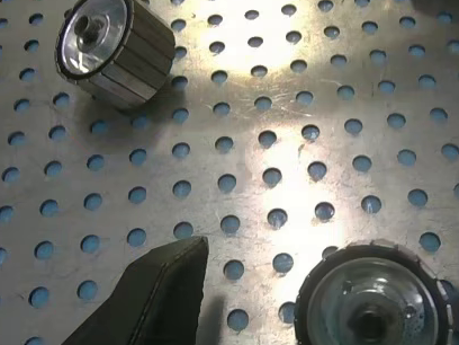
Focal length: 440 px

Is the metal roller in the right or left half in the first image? left
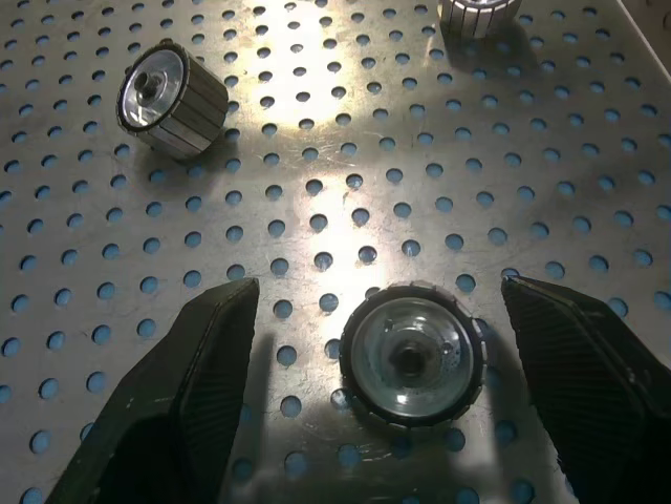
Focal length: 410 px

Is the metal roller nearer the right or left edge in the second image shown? left
